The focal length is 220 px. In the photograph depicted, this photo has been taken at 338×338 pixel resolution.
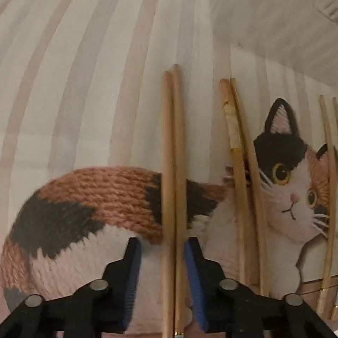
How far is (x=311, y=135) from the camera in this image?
0.162 meters

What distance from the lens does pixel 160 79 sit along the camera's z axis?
144 millimetres

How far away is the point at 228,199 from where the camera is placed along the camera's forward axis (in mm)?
140

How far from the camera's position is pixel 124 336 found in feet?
0.377

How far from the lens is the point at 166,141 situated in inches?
5.41

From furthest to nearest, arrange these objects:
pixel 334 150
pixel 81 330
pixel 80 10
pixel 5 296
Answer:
pixel 334 150, pixel 80 10, pixel 5 296, pixel 81 330

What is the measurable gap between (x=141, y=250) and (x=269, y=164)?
0.109 metres

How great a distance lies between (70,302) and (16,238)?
3.29 inches

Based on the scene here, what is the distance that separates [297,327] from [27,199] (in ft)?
0.508

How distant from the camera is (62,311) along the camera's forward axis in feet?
0.199

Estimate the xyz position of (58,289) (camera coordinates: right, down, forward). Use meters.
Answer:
(-0.073, 0.078, 0.113)

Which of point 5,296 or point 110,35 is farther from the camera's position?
point 110,35

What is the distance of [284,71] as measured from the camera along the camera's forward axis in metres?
0.166

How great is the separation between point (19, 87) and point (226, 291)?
180 mm

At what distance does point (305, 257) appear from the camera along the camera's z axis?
0.479ft

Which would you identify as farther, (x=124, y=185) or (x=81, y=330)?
(x=124, y=185)

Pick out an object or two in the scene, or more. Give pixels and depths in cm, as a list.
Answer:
- cat-print mat (88,200): 12.5 cm

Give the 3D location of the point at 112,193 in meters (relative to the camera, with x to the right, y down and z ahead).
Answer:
(-0.034, 0.014, 0.128)
